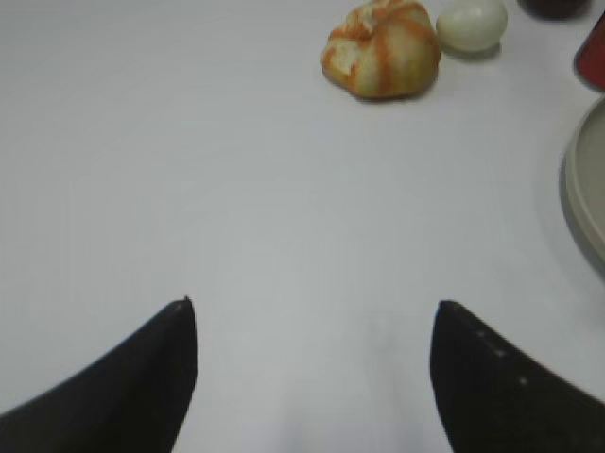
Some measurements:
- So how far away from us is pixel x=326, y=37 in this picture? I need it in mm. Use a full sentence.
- From where the picture was taken, pixel x=326, y=37 is about 459 millimetres away.
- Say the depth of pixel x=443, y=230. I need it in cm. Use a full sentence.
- Along the camera's viewing axis, pixel x=443, y=230 is 36.6 centimetres out.
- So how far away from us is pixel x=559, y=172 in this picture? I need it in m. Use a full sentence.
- Pixel x=559, y=172 sits 0.385 metres from the camera.
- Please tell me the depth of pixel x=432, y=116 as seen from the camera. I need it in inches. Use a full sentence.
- From where the picture was taken, pixel x=432, y=116 is about 16.3 inches away.
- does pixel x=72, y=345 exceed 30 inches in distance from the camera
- No
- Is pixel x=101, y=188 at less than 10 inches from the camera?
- No
